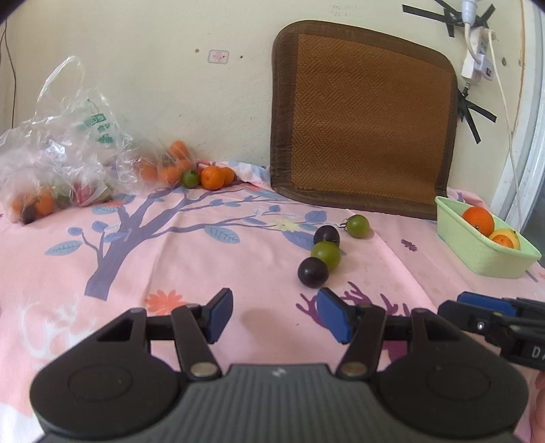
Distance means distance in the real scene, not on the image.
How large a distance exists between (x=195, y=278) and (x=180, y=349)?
13.5cm

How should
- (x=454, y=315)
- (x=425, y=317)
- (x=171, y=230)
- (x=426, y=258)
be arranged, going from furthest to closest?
(x=426, y=258) → (x=171, y=230) → (x=454, y=315) → (x=425, y=317)

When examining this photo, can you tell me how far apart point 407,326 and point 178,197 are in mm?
318

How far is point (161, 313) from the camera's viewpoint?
0.522ft

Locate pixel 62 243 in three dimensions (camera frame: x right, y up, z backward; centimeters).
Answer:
(-22.8, -1.0, -19.5)

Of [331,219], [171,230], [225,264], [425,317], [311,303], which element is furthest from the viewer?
[331,219]

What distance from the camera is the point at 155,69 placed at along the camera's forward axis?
0.337 metres

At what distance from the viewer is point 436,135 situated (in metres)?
0.418

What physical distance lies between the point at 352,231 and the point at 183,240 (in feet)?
0.626

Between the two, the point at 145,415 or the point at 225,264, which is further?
the point at 225,264

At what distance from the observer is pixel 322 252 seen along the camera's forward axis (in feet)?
0.734

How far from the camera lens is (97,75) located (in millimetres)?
314

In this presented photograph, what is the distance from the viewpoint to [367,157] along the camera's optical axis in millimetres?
441

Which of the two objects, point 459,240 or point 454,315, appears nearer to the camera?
point 454,315

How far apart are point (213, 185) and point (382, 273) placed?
0.270m

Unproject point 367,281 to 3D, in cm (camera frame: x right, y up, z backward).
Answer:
(8.3, -4.4, -22.7)

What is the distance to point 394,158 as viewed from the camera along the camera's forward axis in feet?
1.447

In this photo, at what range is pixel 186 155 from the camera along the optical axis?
1.303 feet

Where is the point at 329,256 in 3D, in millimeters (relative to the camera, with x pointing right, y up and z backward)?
(45, -19, -223)

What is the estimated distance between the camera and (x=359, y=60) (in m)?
0.346

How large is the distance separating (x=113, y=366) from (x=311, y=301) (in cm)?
16.1

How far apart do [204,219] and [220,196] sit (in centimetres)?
8.7

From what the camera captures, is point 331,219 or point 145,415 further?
point 331,219
